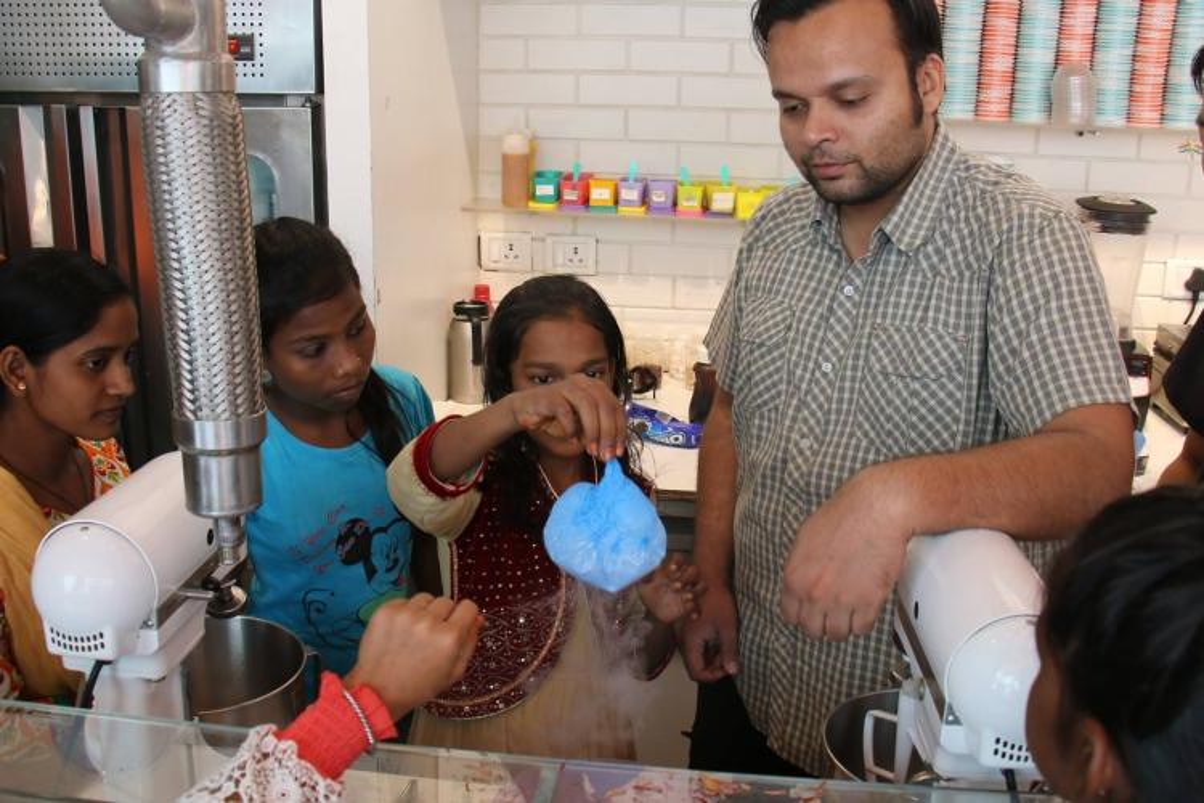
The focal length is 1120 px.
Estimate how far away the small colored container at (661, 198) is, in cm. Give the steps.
Edge pixels: (661, 178), (661, 214)
Physical span ~ 10.4 cm
Span in the image = 214 - 178 = 36 px
Distance from the camera = focal length * physical span / span in the image = 1120 * 10.4 / 36 = 323.6 cm
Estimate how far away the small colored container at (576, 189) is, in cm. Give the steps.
Edge pixels: (571, 172), (571, 211)
Physical span ~ 11.3 cm
Span in the image = 211 - 172 = 39 px
Distance from the camera = focal length * physical span / span in the image = 1120 * 11.3 / 39 = 324.5 cm
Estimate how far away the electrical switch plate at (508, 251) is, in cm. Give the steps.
Edge pixels: (478, 251), (532, 251)
Physical span ~ 16.5 cm
Span in the image = 532 - 478 = 54 px
Distance from the camera = focal length * physical span / span in the image = 1120 * 16.5 / 54 = 342.2 cm
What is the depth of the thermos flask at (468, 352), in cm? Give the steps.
Edge pixels: (470, 299), (463, 404)
Physical span ~ 29.6 cm
Span in the image = sqrt((470 - 463)**2 + (404 - 299)**2) = 105 px
Distance from the camera = focal length * physical span / span in the image = 1120 * 29.6 / 105 = 315.7 cm
